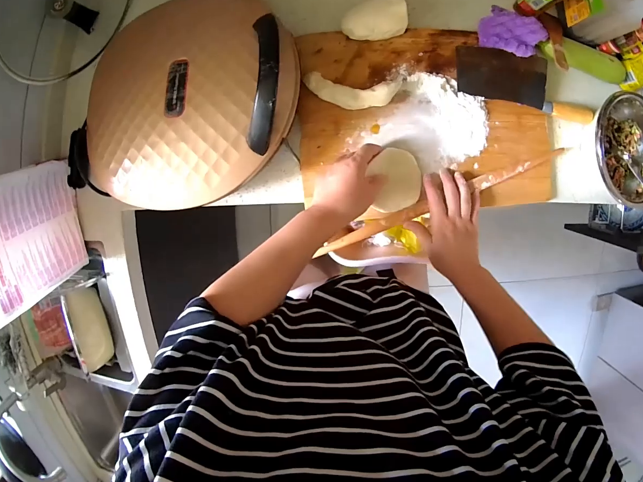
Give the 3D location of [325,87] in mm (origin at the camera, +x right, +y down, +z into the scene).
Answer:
(0, -215, 432)

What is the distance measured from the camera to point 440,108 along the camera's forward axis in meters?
0.44

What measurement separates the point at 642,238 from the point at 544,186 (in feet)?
2.07

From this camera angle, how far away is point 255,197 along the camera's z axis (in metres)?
0.52

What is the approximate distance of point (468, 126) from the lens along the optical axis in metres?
0.45

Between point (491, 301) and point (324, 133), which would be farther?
point (324, 133)

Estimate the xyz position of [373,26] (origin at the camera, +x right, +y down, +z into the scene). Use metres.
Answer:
(0.060, -0.299, 0.389)

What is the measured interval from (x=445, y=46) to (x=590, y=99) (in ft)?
1.06

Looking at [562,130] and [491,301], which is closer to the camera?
[491,301]

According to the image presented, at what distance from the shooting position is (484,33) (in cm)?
39.7

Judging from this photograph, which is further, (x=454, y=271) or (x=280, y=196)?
(x=280, y=196)

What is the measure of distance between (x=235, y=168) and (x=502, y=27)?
0.46m

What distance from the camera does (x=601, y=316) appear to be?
3.875 feet

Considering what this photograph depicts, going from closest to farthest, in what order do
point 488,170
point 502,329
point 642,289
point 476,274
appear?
point 502,329 < point 476,274 < point 488,170 < point 642,289

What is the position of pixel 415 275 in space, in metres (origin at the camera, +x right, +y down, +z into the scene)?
(0.186, 0.071, 0.640)

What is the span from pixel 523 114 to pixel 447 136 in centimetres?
14.1

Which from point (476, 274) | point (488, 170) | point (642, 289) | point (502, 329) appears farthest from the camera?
point (642, 289)

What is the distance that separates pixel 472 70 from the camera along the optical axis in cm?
41.6

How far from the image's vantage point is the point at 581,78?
417 millimetres

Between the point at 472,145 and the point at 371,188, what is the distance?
0.584ft

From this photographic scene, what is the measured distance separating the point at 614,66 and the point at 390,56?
0.42 metres

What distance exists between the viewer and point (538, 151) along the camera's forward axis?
17.40 inches

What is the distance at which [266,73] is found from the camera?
34.3cm
